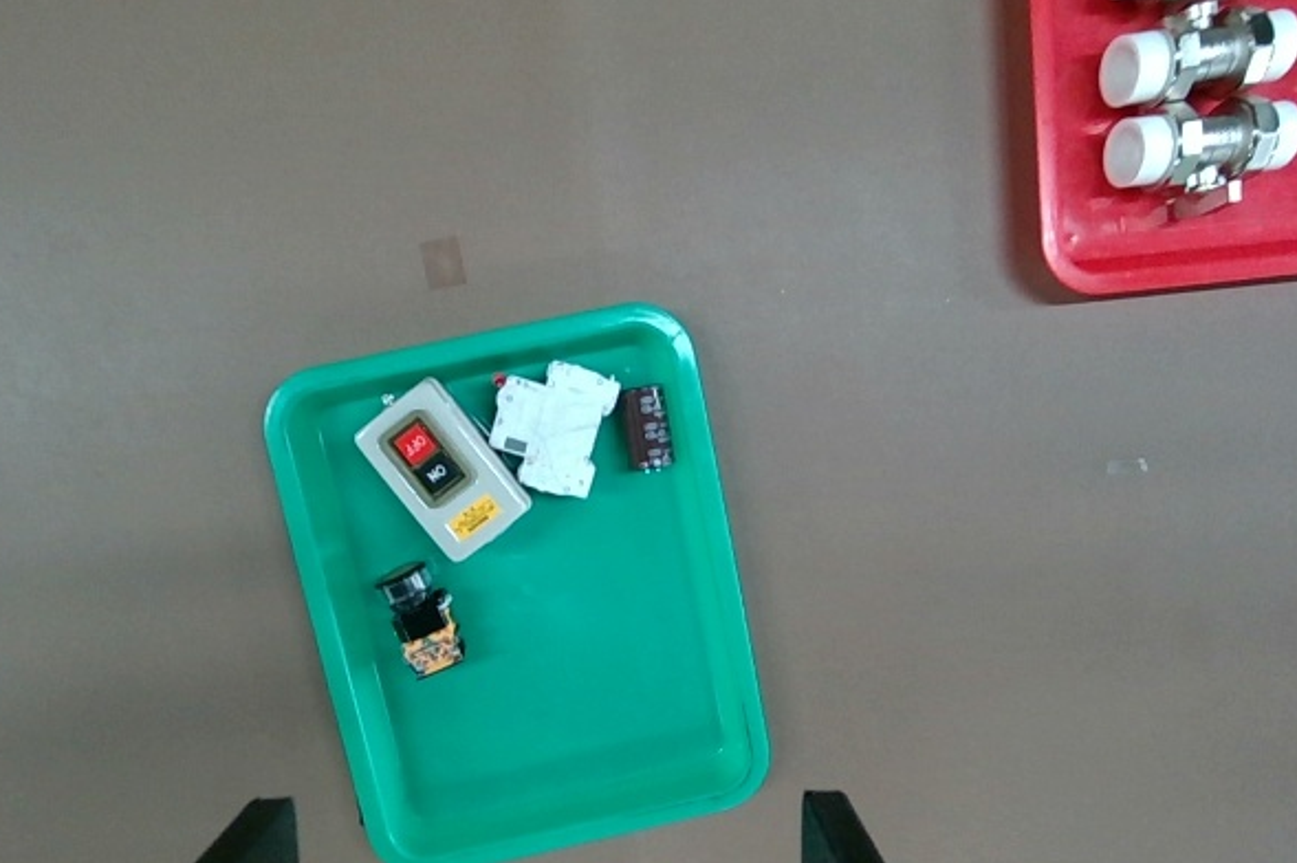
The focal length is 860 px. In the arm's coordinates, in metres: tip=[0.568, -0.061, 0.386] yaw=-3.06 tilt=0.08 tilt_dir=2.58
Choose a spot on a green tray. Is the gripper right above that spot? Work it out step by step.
Green tray: at (597, 714)
Going straight down, the gripper lands at: (554, 503)
Gap right in the image ≈ 0.023 m
Gap up in the image ≈ -0.142 m
Image right, in the arm's axes = (cos(yaw), sin(yaw)) = (cos(-3.06), sin(-3.06)) = (-0.997, -0.082)
Image up, in the arm's axes = (-sin(yaw), cos(yaw)) = (0.082, -0.997)
Move = gap right × image right + gap up × image up = 0.023 × (-0.997, -0.082) + (-0.142) × (0.082, -0.997) = (-0.035, 0.140) m
Goal = tip + move = (0.568, -0.061) + (-0.035, 0.140) = (0.533, 0.079) m
Length of the move = √((-0.035)² + 0.140²) = 0.144 m
Lined up (within 0.02 m)? 0.144 ≥ 0.02, so no
